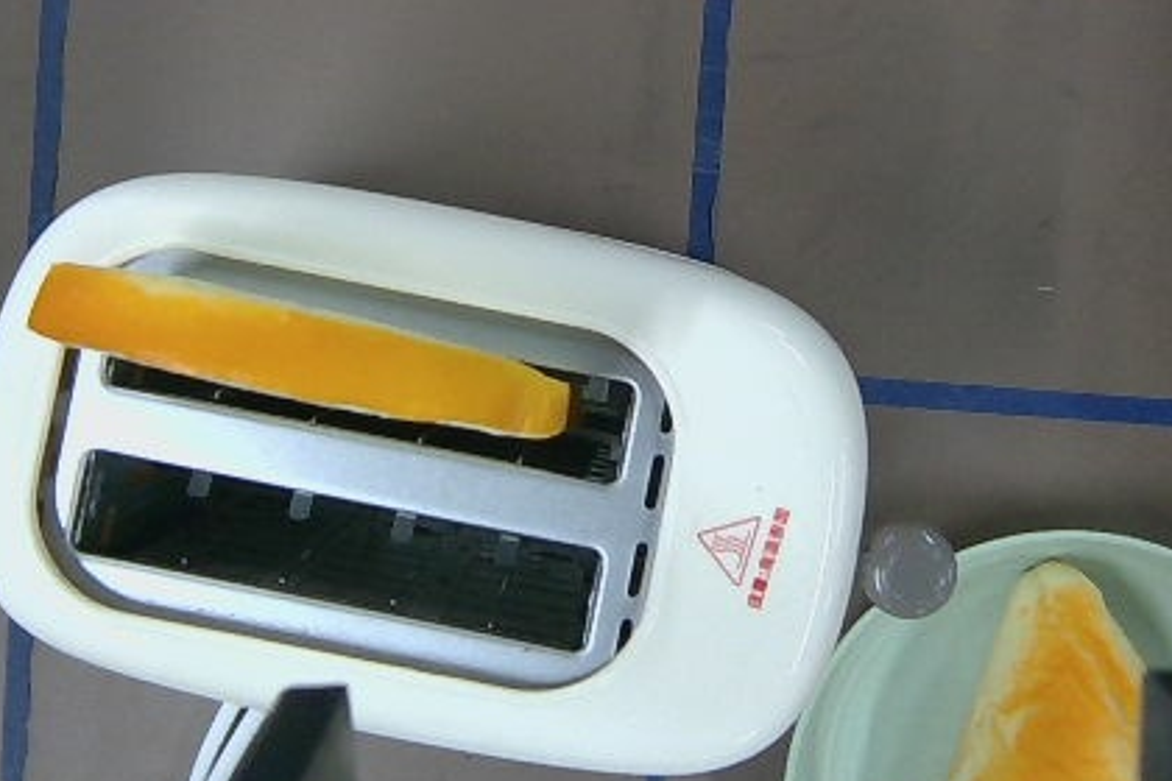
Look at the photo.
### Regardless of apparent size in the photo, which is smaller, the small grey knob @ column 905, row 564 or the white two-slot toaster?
the small grey knob

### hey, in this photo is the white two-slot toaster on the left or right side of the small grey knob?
left

